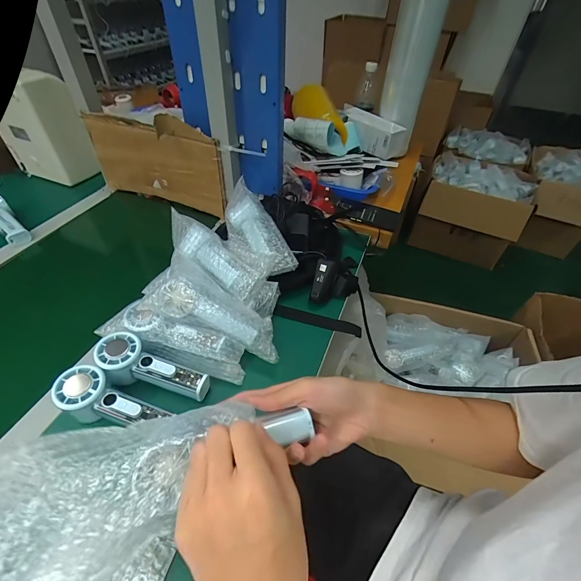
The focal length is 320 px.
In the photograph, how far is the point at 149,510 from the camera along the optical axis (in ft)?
0.772

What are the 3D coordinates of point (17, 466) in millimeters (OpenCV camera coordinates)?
(-207, 133, 239)

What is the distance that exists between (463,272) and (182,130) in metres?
1.761

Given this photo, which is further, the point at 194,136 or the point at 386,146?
the point at 386,146

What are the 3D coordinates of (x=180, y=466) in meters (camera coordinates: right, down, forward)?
(-0.085, 0.137, 0.246)

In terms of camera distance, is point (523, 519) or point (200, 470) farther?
point (523, 519)

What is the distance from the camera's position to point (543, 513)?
9.48 inches

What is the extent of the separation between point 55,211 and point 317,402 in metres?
0.917

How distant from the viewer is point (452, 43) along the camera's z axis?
152.2 cm

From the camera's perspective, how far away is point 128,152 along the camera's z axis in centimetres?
70.1

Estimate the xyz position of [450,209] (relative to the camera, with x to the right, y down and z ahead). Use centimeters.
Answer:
(77.6, -39.1, 153.1)

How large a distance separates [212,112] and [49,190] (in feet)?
1.889

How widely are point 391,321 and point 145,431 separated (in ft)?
2.834

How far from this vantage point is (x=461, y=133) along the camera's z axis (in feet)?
6.303

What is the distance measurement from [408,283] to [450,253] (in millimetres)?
316

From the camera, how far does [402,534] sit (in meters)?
0.389

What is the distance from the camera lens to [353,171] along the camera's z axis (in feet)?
2.537

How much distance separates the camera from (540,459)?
1.052 ft

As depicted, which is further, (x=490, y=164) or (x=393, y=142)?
(x=490, y=164)

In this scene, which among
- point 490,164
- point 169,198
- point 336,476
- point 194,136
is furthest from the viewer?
point 490,164

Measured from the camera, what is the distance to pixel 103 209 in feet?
2.614

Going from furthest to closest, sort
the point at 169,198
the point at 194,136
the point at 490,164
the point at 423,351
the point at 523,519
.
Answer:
1. the point at 490,164
2. the point at 423,351
3. the point at 169,198
4. the point at 194,136
5. the point at 523,519

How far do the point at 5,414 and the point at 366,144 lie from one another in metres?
1.064
